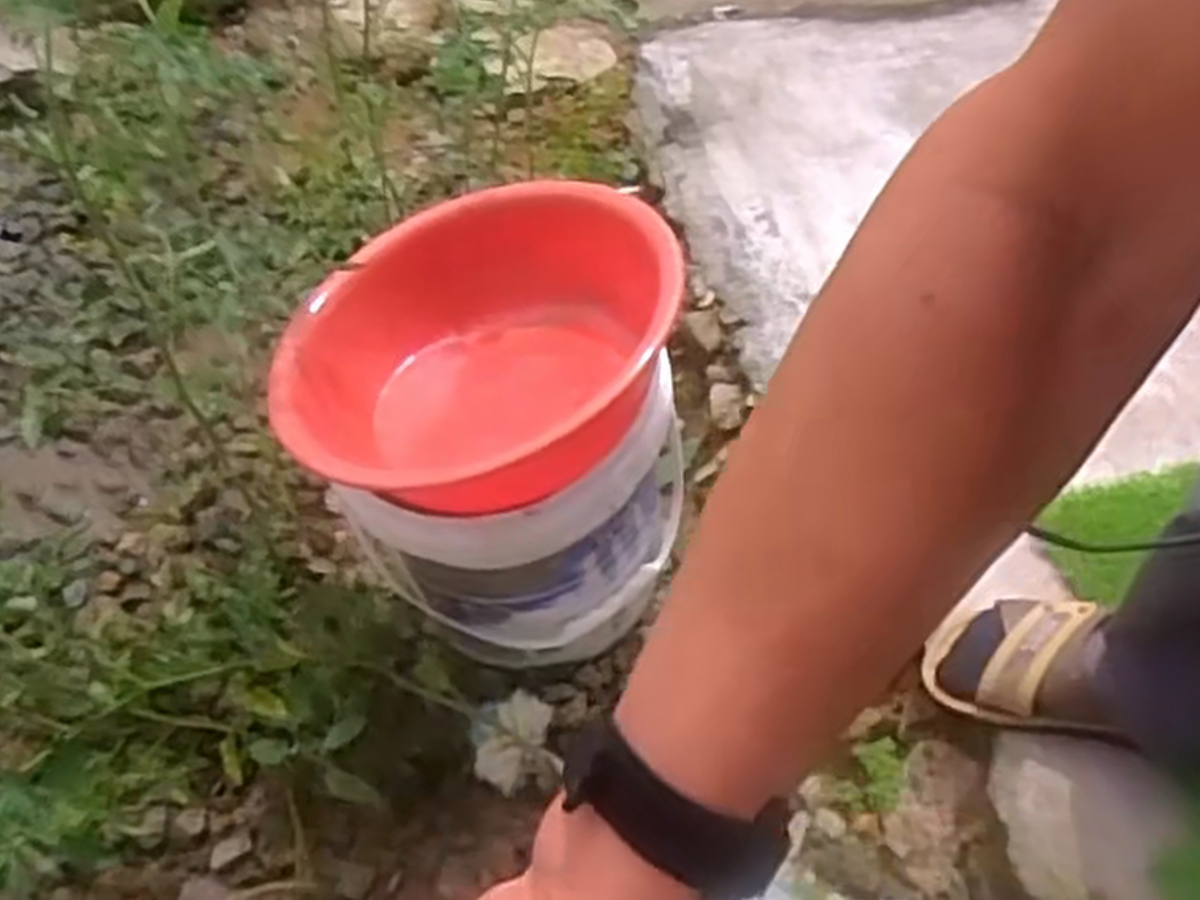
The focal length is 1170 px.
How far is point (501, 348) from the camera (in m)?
0.867
